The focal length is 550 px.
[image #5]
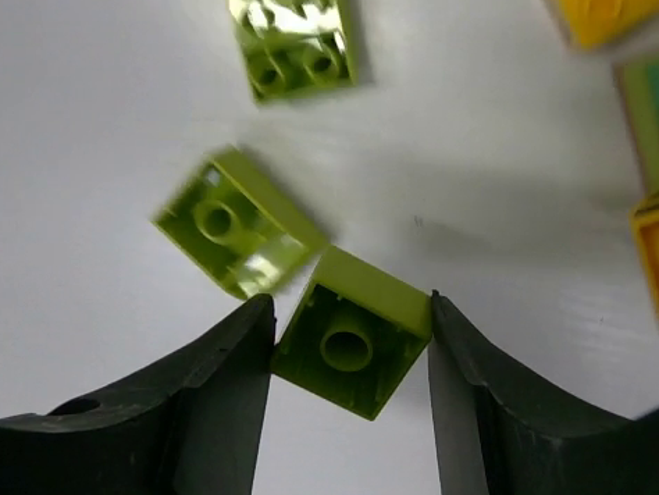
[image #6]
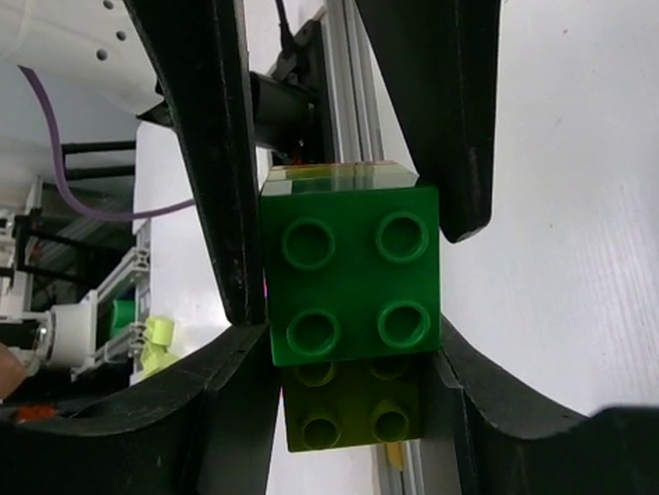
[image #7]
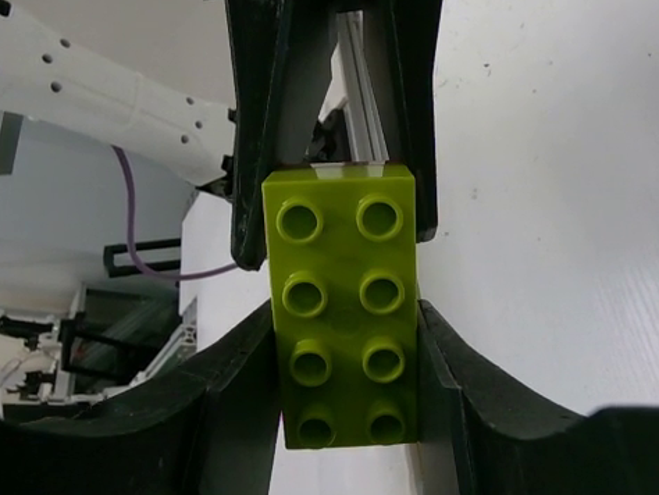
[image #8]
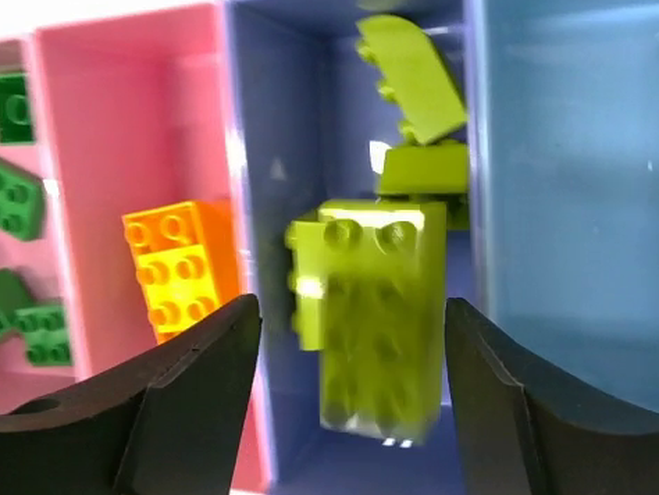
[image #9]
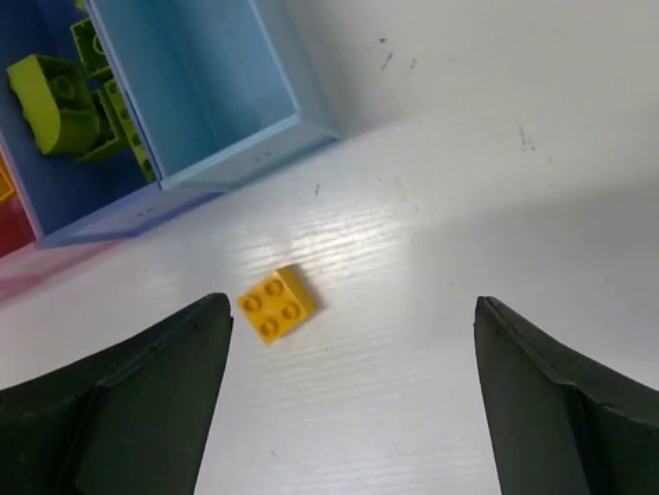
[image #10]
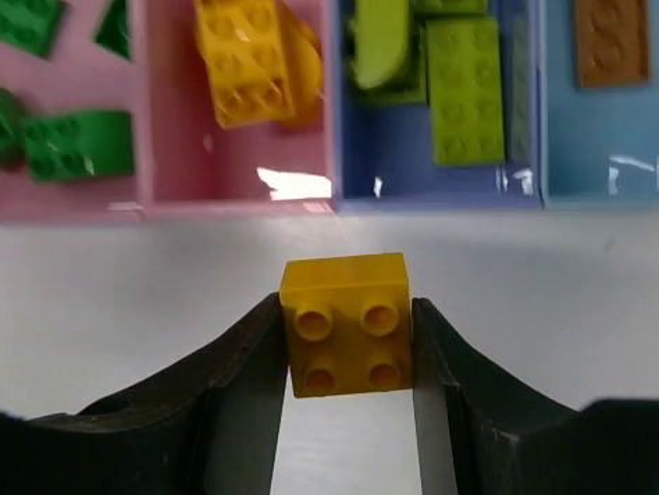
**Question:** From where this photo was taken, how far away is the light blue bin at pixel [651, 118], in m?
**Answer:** about 0.244m

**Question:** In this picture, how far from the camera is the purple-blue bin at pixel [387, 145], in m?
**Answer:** about 0.266m

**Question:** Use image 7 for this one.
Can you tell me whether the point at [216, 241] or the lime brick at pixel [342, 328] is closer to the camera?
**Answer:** the lime brick at pixel [342, 328]

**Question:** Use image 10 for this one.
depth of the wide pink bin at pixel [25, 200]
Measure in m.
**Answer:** about 0.300m

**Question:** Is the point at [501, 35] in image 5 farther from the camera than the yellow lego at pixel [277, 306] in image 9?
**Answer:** no

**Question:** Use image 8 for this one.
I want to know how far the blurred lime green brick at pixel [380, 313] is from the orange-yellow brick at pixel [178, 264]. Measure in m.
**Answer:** about 0.083m

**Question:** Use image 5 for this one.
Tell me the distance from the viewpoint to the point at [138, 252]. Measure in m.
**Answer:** about 0.209m

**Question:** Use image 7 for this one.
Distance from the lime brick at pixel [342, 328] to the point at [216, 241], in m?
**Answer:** about 0.842m

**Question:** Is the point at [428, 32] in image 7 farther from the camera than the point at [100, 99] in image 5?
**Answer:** no

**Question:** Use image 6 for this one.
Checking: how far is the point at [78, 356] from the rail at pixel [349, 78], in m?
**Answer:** about 0.764m

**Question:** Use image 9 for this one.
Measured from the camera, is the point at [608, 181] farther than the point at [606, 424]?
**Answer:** yes

